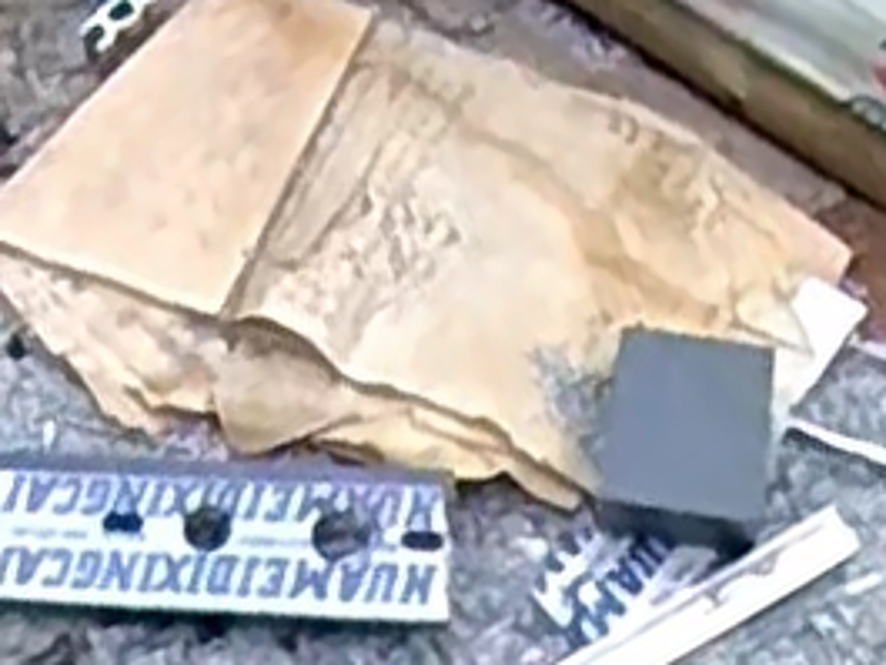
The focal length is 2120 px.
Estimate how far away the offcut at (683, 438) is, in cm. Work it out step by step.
Edges: (686, 333), (686, 543)
Actual span: about 8.0 cm
Apparent span = 543 - 333 = 210 px
Depth = focal length * actual span / apparent span = 2120 * 8.0 / 210 = 80.8 cm
